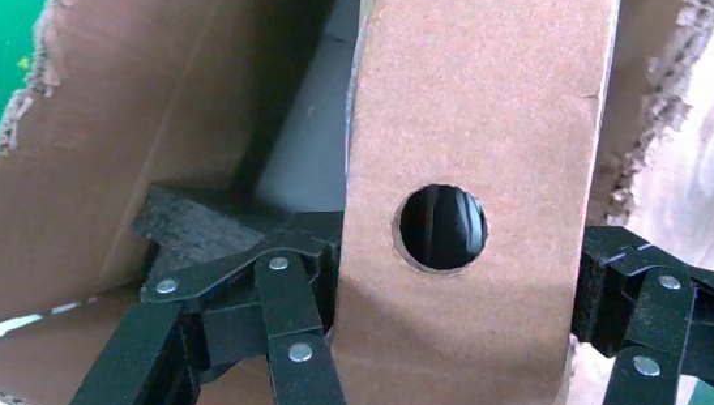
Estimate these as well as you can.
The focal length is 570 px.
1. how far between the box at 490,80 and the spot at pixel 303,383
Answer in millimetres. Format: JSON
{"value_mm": 68}
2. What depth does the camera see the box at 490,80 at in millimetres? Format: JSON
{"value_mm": 114}
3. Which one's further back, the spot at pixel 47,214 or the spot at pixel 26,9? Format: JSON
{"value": "spot at pixel 26,9"}
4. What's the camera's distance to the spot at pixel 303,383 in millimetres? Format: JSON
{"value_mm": 86}
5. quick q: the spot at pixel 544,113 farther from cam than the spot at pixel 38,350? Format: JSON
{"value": false}
